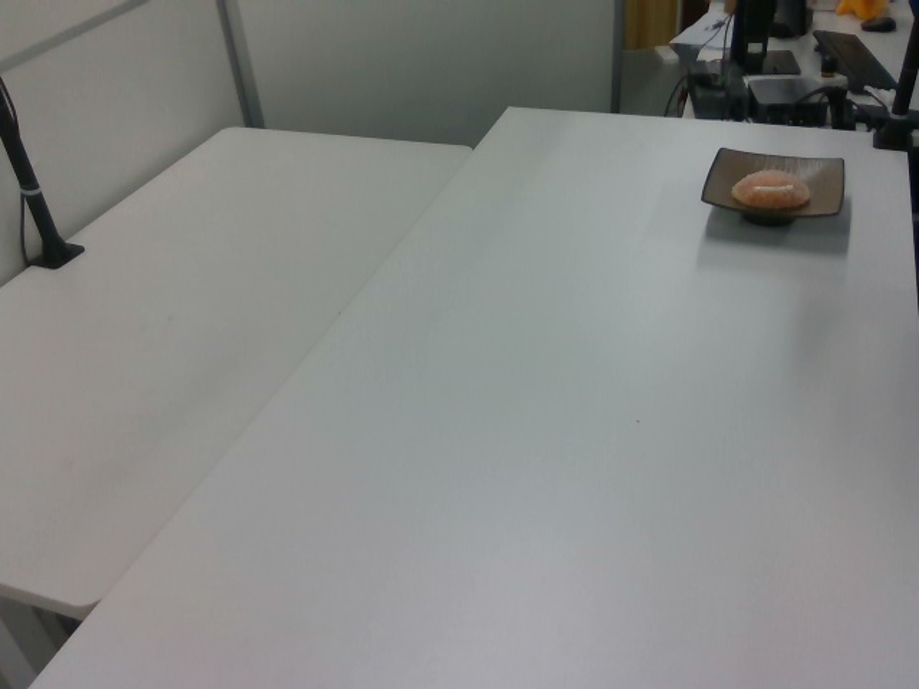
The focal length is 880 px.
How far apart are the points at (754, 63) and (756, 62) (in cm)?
0.2
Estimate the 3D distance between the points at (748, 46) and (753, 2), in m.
0.058
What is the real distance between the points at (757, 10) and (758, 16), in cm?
0.7
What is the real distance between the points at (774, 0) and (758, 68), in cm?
8.0
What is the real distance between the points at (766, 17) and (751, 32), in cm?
2.2
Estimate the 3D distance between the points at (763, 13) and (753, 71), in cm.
7.5
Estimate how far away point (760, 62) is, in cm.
107.6
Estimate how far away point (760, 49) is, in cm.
106.4
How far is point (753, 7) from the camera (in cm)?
103.2
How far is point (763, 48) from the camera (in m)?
1.069
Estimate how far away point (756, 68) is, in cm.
107.6
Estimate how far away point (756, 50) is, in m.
1.070
